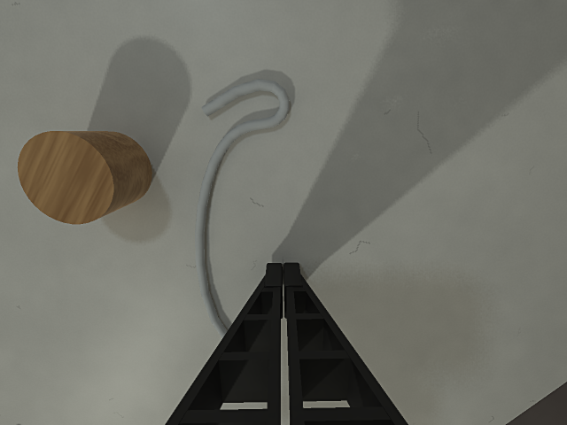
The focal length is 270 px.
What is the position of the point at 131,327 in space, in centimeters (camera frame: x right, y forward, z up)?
(-9.1, 16.1, -6.9)

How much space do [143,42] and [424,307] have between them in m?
0.197

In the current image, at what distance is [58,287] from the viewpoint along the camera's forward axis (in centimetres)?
15.4

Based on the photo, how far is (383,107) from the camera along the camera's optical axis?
0.126 metres

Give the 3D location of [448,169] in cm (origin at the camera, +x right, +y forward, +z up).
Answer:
(8.2, 13.4, 2.1)

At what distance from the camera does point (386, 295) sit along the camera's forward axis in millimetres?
154

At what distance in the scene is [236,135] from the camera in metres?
0.125

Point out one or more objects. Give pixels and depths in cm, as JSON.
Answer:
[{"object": "cylinder", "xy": [82, 173], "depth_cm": 10.3}]

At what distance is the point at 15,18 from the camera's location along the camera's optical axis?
0.116 metres

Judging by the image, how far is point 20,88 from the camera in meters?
0.124

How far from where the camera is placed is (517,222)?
141 mm

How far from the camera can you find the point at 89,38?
118 millimetres
